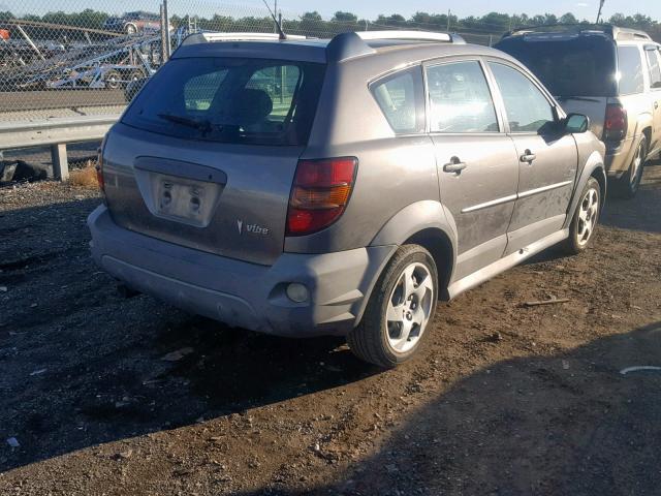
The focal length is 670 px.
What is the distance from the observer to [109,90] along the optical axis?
16797 millimetres

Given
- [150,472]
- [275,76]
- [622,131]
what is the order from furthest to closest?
1. [622,131]
2. [275,76]
3. [150,472]

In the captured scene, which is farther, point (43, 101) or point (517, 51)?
point (43, 101)

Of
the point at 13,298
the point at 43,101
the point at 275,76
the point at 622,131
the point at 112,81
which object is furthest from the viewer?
the point at 112,81

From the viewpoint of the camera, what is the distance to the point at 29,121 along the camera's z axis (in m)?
7.86

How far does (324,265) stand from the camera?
3.25m

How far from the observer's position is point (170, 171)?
138 inches

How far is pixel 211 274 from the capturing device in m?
3.39

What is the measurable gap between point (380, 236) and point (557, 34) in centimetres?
571

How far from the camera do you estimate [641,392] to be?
146 inches

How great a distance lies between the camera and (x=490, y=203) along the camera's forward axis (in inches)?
172

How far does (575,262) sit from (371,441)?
11.3 feet

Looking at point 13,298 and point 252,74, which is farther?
point 13,298

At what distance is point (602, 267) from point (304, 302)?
3598 millimetres

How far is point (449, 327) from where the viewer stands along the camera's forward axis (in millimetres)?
4566

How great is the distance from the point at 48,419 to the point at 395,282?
1908 mm

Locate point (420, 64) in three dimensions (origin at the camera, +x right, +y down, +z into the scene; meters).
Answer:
(0.53, -1.08, 3.96)

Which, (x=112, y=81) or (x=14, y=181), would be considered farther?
(x=112, y=81)

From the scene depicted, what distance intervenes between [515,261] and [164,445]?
9.45 feet

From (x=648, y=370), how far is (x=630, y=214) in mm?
4316

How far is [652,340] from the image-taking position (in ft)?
14.3

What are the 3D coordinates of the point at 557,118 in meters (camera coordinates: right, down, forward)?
(1.78, -1.02, 5.29)

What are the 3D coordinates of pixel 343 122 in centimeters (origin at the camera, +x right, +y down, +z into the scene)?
(6, -63, 337)
